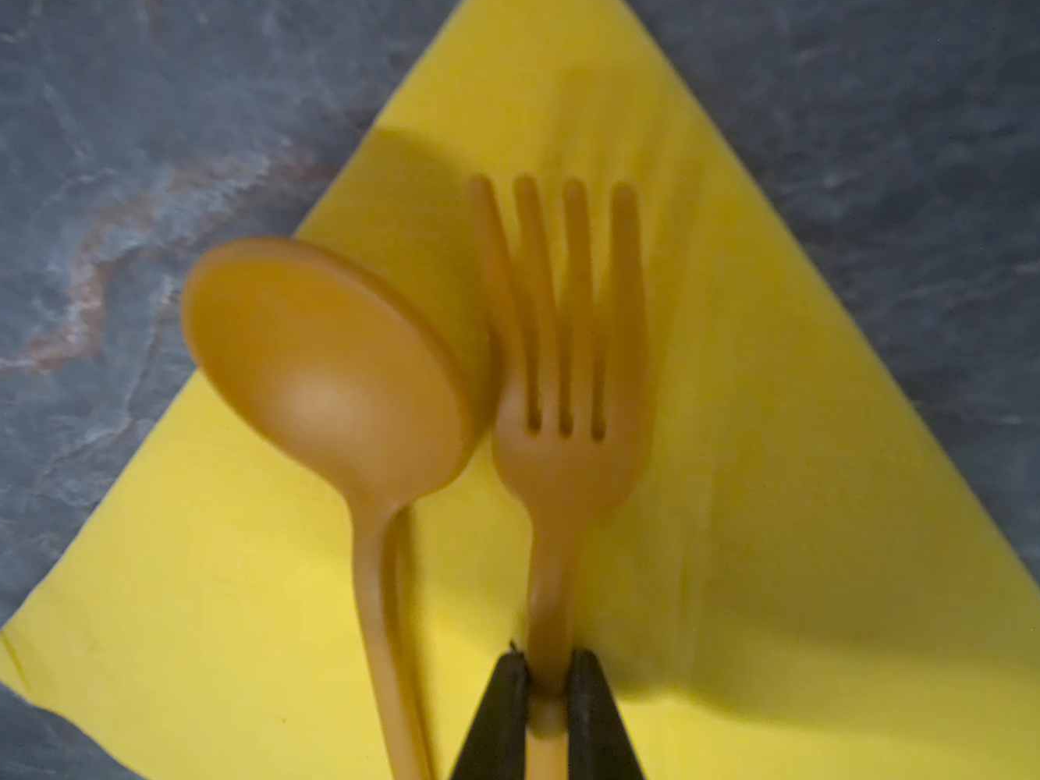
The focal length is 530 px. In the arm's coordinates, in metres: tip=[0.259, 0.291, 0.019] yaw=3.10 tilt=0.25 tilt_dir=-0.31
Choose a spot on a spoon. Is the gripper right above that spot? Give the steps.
Spoon: pixel (338, 385)
Going straight down, the gripper lands at: (547, 653)
Offset right in the image ≈ -0.028 m
Offset up in the image ≈ 0.054 m
Image right, in the arm's axes = (cos(yaw), sin(yaw)) = (cos(3.10), sin(3.10)) = (-0.999, 0.042)
Image up, in the arm's axes = (-sin(yaw), cos(yaw)) = (-0.042, -0.999)
Move = offset right × image right + offset up × image up = -0.028 × (-0.999, 0.042) + 0.054 × (-0.042, -0.999) = (0.026, -0.055) m
Goal = tip + move = (0.259, 0.291) + (0.026, -0.055) = (0.285, 0.236) m
Distance to move = √(0.026² + (-0.055)²) = 0.061 m
Lined up (within 0.02 m)? 0.061 ≥ 0.02, so no
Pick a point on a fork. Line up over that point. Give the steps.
Fork: pixel (566, 452)
Going straight down, the gripper lands at: (547, 653)
Offset right in the image ≈ 0.004 m
Offset up in the image ≈ 0.045 m
Image right, in the arm's axes = (cos(yaw), sin(yaw)) = (cos(3.10), sin(3.10)) = (-0.999, 0.042)
Image up, in the arm's axes = (-sin(yaw), cos(yaw)) = (-0.042, -0.999)
Move = offset right × image right + offset up × image up = 0.004 × (-0.999, 0.042) + 0.045 × (-0.042, -0.999) = (-0.006, -0.045) m
Goal = tip + move = (0.259, 0.291) + (-0.006, -0.045) = (0.253, 0.246) m
Distance to move = √((-0.006)² + (-0.045)²) = 0.045 m
Already lined up (within 0.02 m)? 0.045 ≥ 0.02, so no
